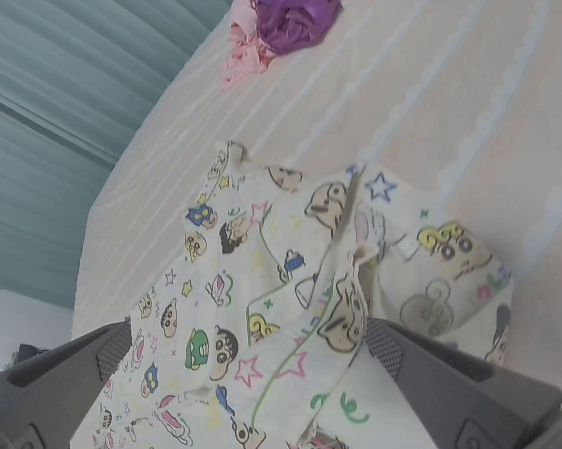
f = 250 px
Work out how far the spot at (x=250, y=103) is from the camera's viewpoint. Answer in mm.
406
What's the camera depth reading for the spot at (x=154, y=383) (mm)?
291
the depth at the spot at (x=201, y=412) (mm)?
208
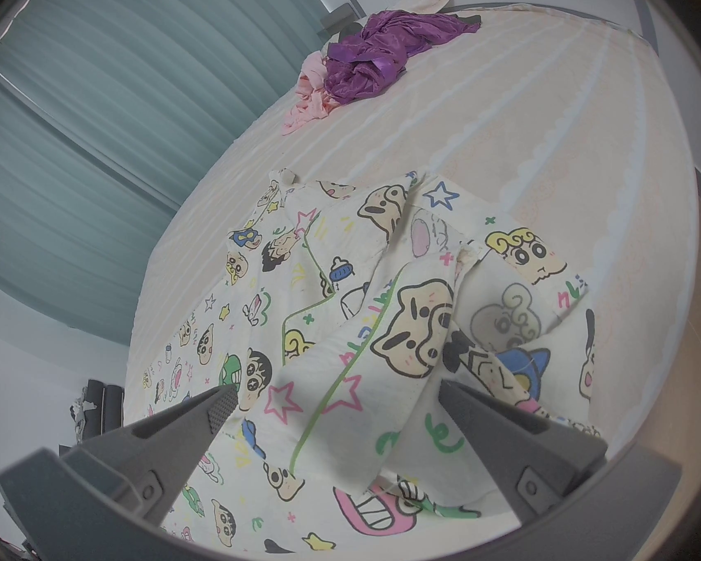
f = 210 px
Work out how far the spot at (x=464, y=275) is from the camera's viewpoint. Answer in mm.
119
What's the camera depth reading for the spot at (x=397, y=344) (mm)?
98
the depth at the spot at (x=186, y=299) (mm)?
335
